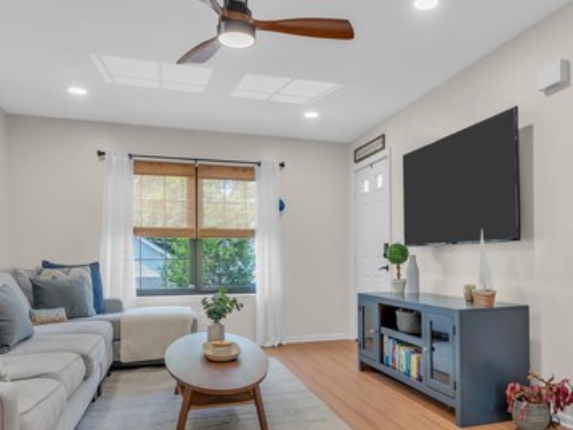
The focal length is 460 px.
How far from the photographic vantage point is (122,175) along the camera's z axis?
5223 millimetres

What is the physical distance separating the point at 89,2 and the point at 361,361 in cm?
337

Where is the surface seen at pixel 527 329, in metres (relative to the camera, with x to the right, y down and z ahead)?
(1.57, 0.75, 2.80)

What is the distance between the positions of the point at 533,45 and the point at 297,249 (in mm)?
3422

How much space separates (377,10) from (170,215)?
3.37m

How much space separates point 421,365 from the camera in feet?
10.1

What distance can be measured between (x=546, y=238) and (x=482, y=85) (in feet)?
4.38

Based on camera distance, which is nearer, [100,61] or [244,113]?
[100,61]

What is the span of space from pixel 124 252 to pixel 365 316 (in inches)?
107

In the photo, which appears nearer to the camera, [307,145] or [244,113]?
[244,113]

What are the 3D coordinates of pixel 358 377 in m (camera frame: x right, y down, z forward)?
(0.63, 1.42, 3.79)

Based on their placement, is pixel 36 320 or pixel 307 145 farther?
pixel 307 145

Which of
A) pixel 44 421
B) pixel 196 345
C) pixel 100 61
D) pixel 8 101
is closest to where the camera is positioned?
pixel 44 421

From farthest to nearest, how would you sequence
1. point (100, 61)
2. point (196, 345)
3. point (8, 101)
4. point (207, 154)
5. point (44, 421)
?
point (207, 154)
point (8, 101)
point (100, 61)
point (196, 345)
point (44, 421)

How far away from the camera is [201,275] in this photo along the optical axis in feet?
18.0

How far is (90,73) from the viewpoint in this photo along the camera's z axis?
3993mm

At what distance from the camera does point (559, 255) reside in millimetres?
2656

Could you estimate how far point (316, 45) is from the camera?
3.40 meters

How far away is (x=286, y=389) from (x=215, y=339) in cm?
89

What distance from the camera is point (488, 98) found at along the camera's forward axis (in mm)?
3407

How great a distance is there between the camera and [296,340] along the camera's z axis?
18.1 feet

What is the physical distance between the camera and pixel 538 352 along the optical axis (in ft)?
8.97

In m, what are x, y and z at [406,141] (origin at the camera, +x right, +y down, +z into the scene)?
(1.21, -0.71, 4.59)
